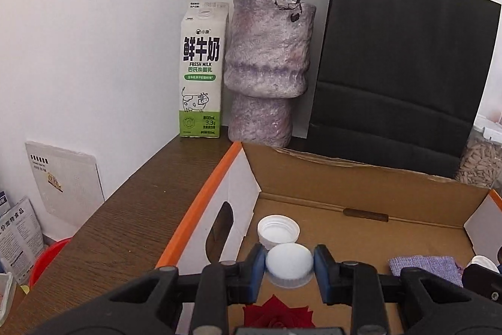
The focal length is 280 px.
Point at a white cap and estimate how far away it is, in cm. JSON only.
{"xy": [289, 263], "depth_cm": 13.4}
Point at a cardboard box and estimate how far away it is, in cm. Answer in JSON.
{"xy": [371, 214], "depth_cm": 32.3}
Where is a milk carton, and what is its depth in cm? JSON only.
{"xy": [206, 20], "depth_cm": 35.8}
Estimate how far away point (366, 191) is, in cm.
31.3
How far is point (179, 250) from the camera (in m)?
0.161
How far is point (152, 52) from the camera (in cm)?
47.8
